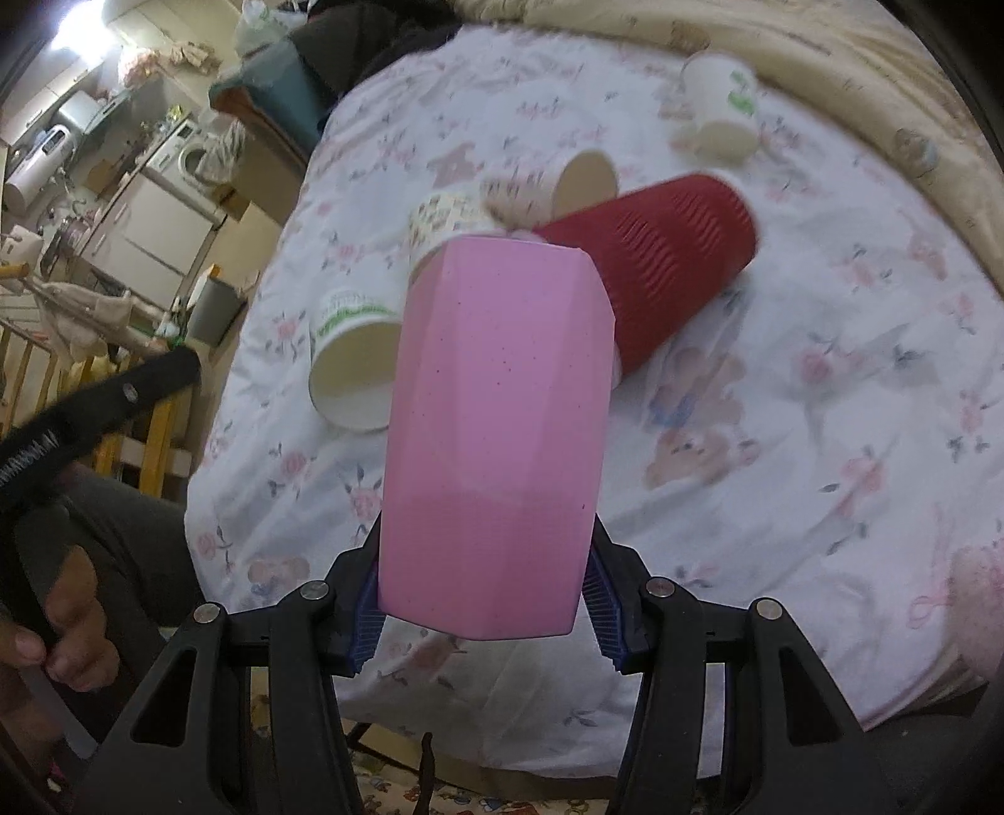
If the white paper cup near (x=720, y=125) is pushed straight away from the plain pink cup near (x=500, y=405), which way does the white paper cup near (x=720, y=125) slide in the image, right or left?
right
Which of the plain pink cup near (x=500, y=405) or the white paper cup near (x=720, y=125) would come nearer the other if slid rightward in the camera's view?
the plain pink cup
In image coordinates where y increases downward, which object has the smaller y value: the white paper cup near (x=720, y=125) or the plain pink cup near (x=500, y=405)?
the white paper cup
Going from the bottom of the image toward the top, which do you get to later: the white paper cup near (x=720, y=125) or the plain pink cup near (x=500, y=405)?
the white paper cup
